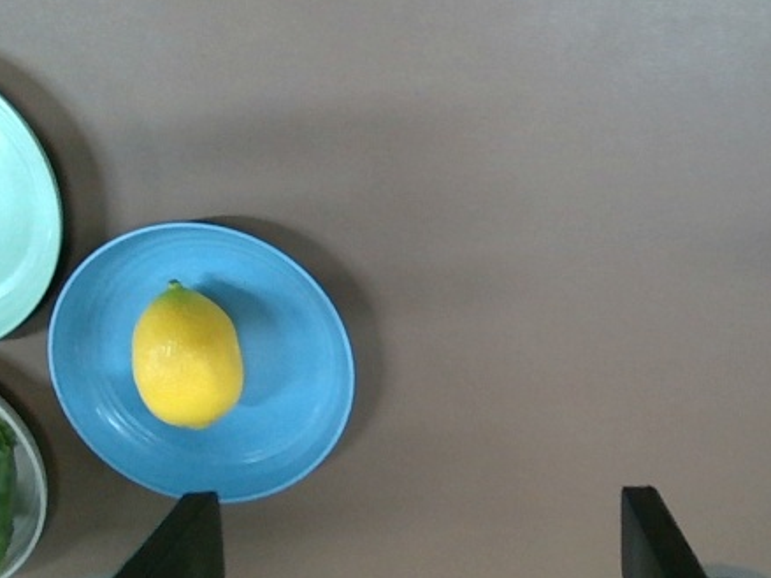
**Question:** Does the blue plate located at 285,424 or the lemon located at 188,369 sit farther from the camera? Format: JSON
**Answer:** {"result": "blue plate"}

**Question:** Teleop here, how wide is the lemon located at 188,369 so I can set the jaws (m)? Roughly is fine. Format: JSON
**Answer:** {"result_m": 0.08}

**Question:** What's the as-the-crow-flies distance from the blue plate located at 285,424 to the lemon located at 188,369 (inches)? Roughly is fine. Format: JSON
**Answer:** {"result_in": 4}

